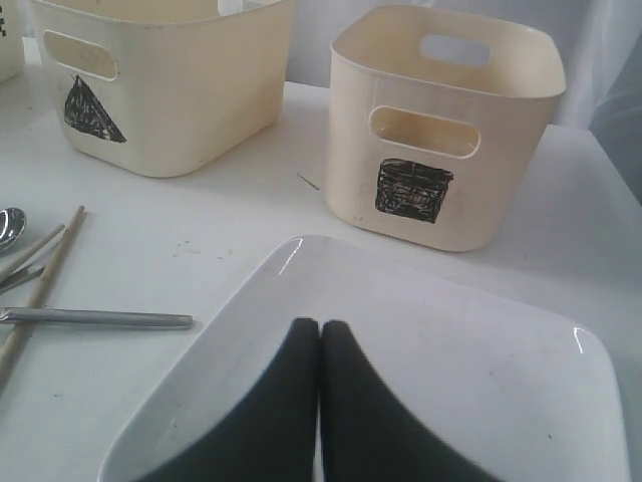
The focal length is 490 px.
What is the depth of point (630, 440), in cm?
29.4
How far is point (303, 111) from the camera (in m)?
0.662
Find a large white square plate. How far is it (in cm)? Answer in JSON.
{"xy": [430, 373], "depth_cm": 31.7}
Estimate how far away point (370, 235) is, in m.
0.439
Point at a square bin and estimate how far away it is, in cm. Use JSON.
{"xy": [440, 132], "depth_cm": 54.9}
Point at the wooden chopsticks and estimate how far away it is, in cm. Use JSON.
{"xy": [39, 290], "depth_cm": 34.2}
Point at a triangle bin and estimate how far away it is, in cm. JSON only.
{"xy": [170, 80], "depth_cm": 41.5}
